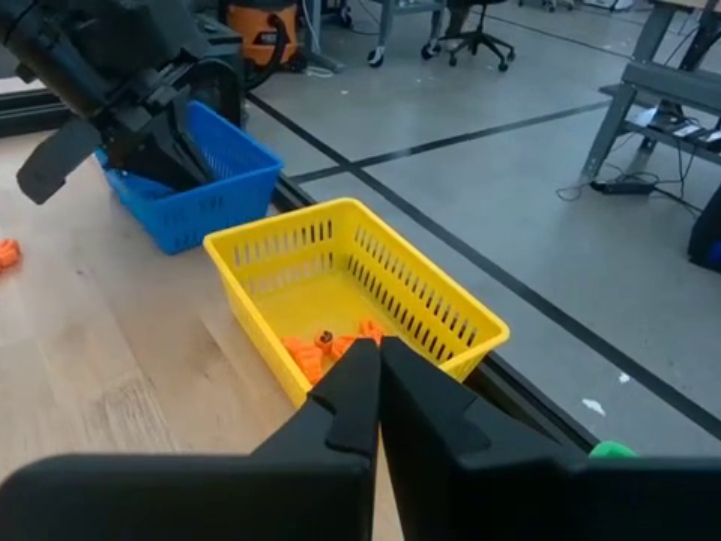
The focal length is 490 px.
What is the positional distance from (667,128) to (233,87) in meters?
2.477

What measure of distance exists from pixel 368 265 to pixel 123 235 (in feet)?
0.655

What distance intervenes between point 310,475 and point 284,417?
0.810 feet

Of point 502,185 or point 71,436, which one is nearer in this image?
point 71,436

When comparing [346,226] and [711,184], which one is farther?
[711,184]

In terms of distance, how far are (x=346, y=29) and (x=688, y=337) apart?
11.360 ft

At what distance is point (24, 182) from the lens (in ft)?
0.902

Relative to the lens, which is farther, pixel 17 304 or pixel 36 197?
pixel 17 304

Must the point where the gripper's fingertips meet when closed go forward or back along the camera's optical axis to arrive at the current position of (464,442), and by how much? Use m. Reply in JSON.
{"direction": "back", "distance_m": 0.047}

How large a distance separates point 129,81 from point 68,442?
22.2 centimetres

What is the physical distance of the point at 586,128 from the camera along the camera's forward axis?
2976 mm

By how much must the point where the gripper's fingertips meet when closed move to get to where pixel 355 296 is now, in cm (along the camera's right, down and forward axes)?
(-0.7, 0.0, 23.5)

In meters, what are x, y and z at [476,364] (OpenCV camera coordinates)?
(0.062, 0.050, 0.267)

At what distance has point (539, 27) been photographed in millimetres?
4818

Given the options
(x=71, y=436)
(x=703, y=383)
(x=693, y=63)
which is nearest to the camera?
(x=71, y=436)

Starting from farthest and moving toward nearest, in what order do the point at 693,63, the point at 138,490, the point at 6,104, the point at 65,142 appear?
1. the point at 693,63
2. the point at 6,104
3. the point at 65,142
4. the point at 138,490

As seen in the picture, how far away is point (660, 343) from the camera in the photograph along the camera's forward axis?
62.64 inches

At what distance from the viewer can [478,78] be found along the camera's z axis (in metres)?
3.513

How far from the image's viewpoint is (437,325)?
0.970 feet

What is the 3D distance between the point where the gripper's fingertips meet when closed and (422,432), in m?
0.038

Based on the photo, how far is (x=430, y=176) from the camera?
7.543ft

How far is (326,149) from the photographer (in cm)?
242.8

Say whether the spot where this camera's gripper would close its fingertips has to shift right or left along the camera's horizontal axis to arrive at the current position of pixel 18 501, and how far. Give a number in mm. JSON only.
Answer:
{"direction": "left", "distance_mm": 28}

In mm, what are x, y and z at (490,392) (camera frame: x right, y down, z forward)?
(74, 70, 286)

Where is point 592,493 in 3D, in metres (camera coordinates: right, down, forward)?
(0.017, 0.016, 0.036)

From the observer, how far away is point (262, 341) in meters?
0.275

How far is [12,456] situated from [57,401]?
0.112ft
